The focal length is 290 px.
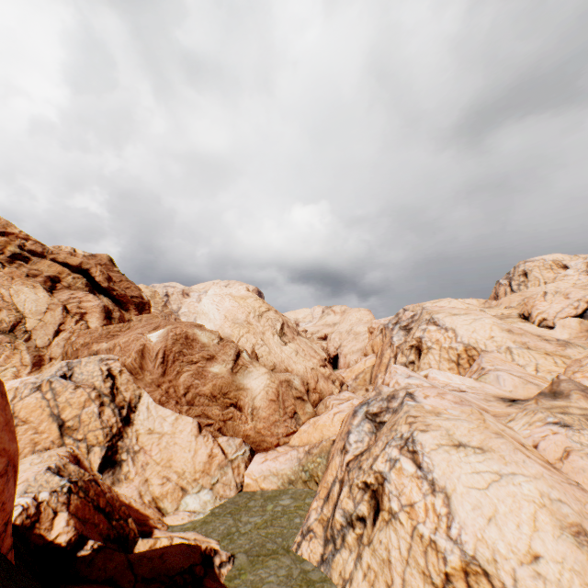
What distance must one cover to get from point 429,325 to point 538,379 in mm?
12647

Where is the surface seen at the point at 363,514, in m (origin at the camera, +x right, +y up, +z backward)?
(2.88, -9.12, -12.19)

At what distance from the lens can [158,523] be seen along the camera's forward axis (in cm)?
1762

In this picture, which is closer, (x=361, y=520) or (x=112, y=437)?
(x=361, y=520)

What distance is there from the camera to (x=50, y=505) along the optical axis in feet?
39.8

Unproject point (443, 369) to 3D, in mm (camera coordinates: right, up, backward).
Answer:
(16091, -8169, -31688)

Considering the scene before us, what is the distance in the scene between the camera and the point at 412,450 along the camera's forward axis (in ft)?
38.6

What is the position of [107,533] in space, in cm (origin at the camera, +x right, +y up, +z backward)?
(-861, -1102, -1353)

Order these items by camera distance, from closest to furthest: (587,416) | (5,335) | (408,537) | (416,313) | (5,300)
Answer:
(408,537) < (587,416) < (5,335) < (5,300) < (416,313)

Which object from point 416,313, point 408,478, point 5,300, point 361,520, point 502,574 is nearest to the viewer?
point 502,574

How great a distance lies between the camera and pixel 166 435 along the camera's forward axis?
24016 millimetres

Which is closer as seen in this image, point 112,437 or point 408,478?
point 408,478

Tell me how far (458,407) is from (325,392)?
74.6ft

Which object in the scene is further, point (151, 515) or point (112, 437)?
point (112, 437)

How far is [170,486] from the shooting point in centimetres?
2083

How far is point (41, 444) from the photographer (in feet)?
66.7

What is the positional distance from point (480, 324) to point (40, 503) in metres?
37.4

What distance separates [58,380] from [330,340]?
61500mm

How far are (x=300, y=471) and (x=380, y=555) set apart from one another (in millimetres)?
12695

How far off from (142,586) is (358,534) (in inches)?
342

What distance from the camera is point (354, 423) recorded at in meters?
16.3

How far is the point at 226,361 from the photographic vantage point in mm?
28391

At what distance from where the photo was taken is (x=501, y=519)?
30.1 feet
